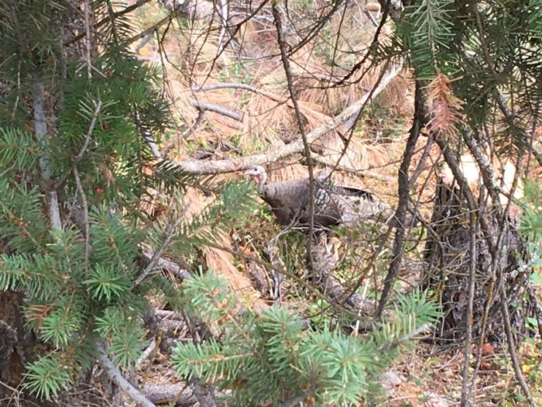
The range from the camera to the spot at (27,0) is 6.8 ft.
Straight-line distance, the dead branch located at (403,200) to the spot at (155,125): 3.0 ft.
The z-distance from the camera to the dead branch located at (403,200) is 9.3 ft.
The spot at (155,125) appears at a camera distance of 7.6 ft.
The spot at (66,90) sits 7.0 ft from the camera.
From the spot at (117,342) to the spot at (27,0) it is 2.7 ft.
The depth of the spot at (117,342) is 6.2 ft.
